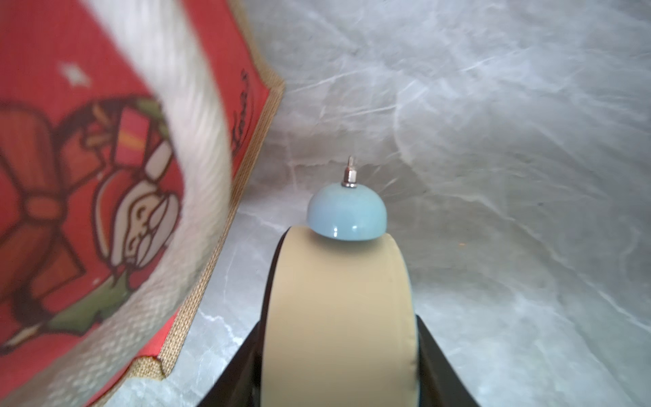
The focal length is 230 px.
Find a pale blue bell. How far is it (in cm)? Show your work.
Location: (347, 213)
Edges: (325, 186), (378, 237)
Size in pixels = √((378 − 325)² + (237 − 186)²) = 74 px
Physical size ≈ 2.7 cm
Depth = focal length × physical size / size in pixels = 230 × 2.7 / 74 = 8.4 cm
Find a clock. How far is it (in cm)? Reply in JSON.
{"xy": [338, 299], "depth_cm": 7.4}
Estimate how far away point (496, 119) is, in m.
0.195
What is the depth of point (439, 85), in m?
0.204
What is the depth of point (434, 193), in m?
0.189
